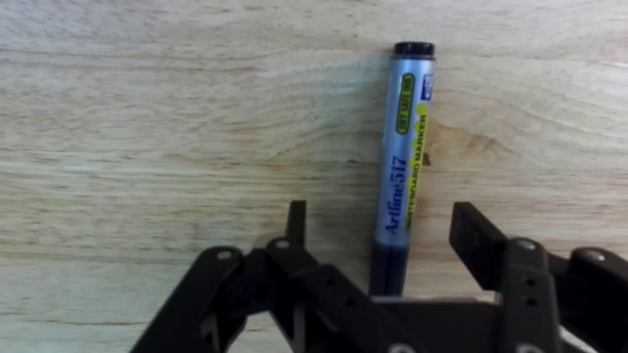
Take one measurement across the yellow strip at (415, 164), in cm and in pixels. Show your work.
True size ≈ 5.8 cm
Edge pixels: (407, 231), (423, 102)
Size in pixels = √((423 - 407)² + (231 - 102)²) = 130 px
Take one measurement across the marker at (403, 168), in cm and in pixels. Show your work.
True size ≈ 1.7 cm
Edge pixels: (381, 167), (420, 170)
Size in pixels = √((420 - 381)² + (170 - 167)²) = 39 px
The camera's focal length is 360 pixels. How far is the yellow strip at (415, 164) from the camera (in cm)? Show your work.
Distance from the camera = focal length · true size / size in pixels = 360 · 5.8 / 130 = 16.1 cm
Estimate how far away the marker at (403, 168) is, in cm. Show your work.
Distance from the camera = focal length · true size / size in pixels = 360 · 1.7 / 39 = 15.7 cm
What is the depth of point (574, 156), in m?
0.17
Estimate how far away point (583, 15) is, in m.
0.15
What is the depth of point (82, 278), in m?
0.19
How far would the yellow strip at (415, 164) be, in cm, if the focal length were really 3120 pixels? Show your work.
Distance from the camera = focal length · true size / size in pixels = 3120 · 5.8 / 130 = 139.2 cm
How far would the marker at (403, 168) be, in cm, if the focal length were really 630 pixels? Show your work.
Distance from the camera = focal length · true size / size in pixels = 630 · 1.7 / 39 = 27.5 cm
